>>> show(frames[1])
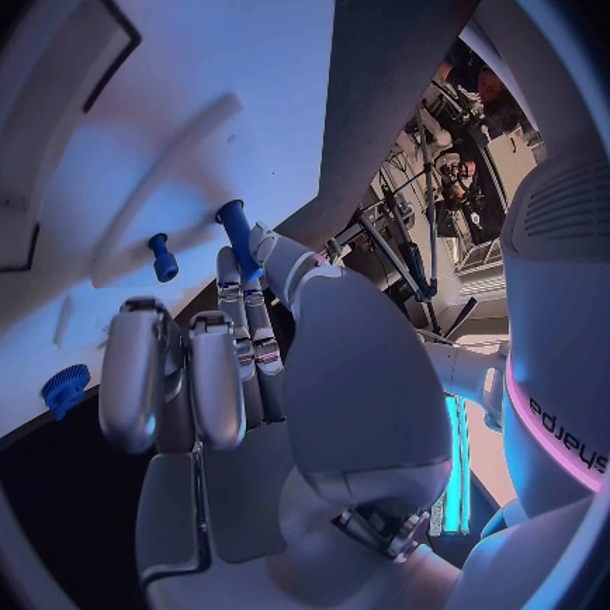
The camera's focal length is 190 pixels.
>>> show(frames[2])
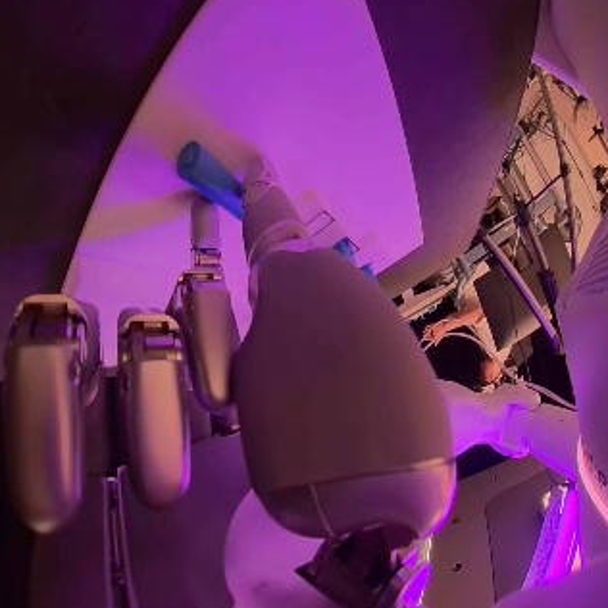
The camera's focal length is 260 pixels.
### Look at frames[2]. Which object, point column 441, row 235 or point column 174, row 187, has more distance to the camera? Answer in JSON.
{"result": "point column 441, row 235"}

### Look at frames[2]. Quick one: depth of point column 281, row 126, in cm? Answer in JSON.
{"result_cm": 11.1}

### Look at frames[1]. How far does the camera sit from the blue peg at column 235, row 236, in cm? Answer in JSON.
{"result_cm": 11.7}

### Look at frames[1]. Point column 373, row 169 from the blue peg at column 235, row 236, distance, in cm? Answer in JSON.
{"result_cm": 25.2}

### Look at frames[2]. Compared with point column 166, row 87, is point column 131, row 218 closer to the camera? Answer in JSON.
{"result": false}

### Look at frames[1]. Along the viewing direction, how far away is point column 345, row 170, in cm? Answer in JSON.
{"result_cm": 21.4}

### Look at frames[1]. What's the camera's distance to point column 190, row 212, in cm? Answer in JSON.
{"result_cm": 9.6}

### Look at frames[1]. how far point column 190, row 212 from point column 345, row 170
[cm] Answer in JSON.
{"result_cm": 19.1}

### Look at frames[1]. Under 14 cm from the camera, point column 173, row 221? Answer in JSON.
{"result": true}

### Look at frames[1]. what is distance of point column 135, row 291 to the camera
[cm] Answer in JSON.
{"result_cm": 11.1}

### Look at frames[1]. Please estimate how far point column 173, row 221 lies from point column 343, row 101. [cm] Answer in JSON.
{"result_cm": 13.0}

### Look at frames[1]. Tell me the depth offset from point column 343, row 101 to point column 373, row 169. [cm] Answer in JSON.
{"result_cm": 15.8}

